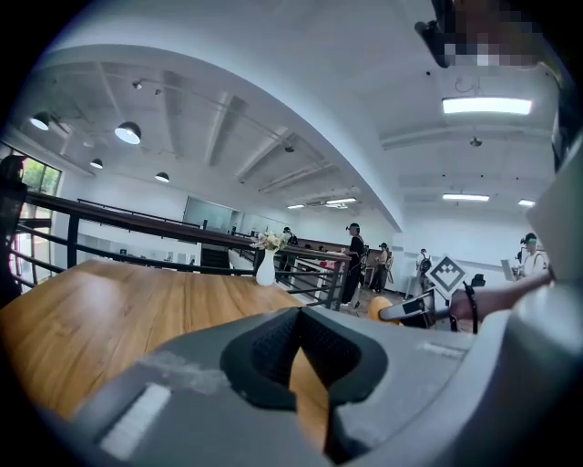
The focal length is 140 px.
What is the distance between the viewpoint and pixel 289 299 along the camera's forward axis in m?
0.618

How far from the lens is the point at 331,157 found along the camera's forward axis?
1532 mm

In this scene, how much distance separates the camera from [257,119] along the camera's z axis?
2407mm

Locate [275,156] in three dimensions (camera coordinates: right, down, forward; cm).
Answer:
(-56.3, -242.6, 384.8)

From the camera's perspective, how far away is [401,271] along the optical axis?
3.764 meters

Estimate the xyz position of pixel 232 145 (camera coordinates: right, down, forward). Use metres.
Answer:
(-1.972, -2.909, 3.755)

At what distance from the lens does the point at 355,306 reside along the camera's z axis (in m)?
2.664

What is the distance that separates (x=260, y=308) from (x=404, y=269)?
4992mm

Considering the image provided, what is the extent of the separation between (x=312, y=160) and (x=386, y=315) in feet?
12.770

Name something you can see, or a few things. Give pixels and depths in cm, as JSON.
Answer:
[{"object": "white vase", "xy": [265, 272], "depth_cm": 73.0}]

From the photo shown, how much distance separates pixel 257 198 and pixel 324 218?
3.102m

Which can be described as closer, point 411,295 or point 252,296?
point 252,296

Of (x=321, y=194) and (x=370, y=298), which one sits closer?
(x=370, y=298)

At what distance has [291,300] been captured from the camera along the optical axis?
24.09 inches

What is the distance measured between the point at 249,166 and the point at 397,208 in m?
5.031

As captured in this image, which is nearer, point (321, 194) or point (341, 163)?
point (341, 163)

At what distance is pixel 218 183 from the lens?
5339mm

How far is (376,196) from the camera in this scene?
7.223 feet
